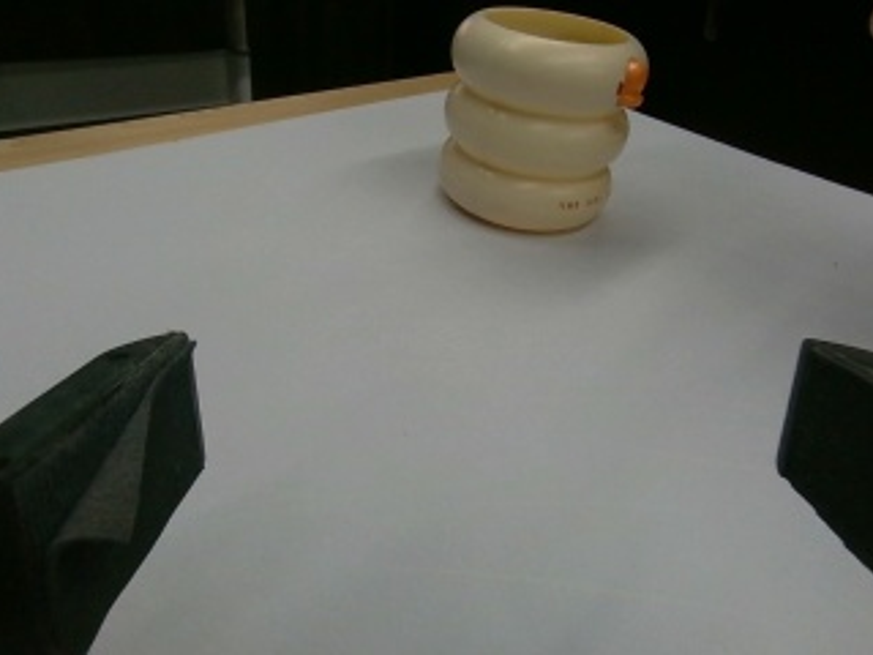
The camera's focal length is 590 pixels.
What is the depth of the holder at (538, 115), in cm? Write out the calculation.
Real span: about 9.5 cm
Edge pixels: (446, 109), (625, 132)
Span in pixels = sqrt((625 - 446)^2 + (132 - 109)^2) = 180 px
Depth = focal length * real span / span in pixels = 590 * 9.5 / 180 = 31.1 cm
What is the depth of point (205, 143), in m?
0.39
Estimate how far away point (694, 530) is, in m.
0.19
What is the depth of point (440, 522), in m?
0.18
